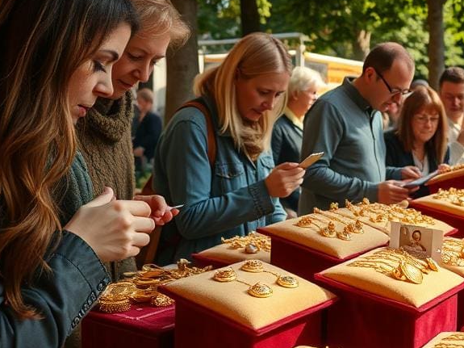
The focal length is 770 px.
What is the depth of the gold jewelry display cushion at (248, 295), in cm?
171.7
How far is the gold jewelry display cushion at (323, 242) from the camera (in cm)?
221.1
